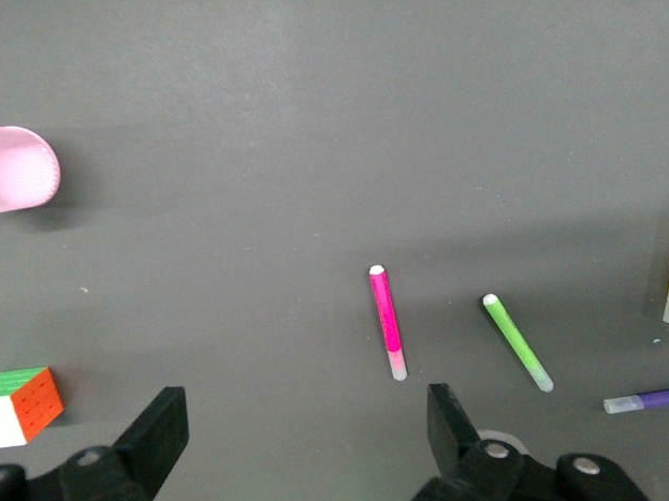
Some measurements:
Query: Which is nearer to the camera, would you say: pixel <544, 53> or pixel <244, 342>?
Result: Pixel <544, 53>.
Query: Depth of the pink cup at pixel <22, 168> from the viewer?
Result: ~37.6 centimetres.
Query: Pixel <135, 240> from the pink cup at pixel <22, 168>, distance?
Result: ~11.7 centimetres.
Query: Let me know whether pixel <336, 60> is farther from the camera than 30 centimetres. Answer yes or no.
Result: Yes.
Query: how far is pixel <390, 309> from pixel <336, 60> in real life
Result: ~25.2 centimetres.
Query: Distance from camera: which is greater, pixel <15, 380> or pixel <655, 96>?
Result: Pixel <15, 380>.
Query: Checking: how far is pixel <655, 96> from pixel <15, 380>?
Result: ~72.4 centimetres.
